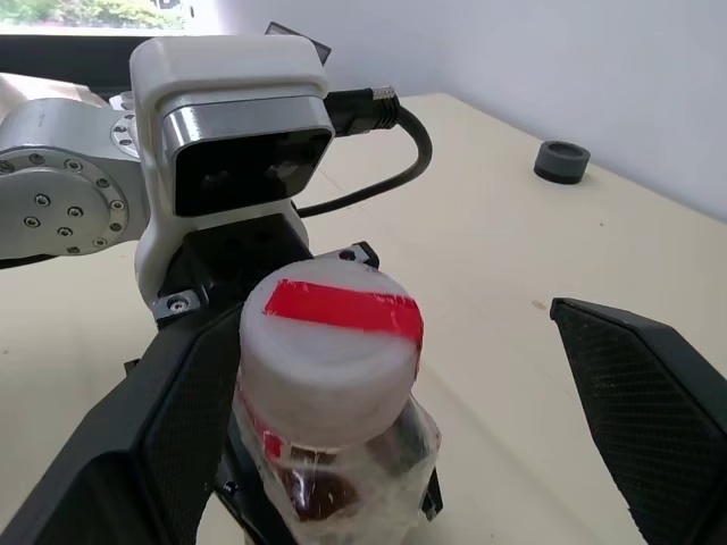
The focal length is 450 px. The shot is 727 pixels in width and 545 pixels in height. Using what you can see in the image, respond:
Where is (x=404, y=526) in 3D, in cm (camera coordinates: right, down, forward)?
(1.5, 7.6, 13.4)

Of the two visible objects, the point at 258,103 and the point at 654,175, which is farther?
the point at 654,175

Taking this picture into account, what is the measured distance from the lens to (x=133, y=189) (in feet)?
0.653

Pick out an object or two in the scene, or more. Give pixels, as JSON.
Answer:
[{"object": "small clear plastic bottle", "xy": [328, 420]}]

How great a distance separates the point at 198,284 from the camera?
0.477ft

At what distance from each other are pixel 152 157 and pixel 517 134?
0.725m

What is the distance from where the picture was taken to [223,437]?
0.261 ft

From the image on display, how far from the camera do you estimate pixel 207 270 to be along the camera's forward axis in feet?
0.481

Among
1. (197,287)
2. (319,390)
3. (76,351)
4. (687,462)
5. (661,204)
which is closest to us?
(687,462)

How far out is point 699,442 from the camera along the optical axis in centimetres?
6.1

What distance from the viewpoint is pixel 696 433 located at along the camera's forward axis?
0.061 meters

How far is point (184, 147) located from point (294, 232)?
70 mm

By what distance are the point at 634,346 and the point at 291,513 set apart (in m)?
0.088

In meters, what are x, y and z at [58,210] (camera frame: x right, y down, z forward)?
(-0.129, -0.027, 0.192)

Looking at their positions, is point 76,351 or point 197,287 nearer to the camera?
point 197,287

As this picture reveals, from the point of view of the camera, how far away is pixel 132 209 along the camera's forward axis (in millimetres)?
205

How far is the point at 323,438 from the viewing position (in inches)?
3.92

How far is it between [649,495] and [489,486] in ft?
0.661
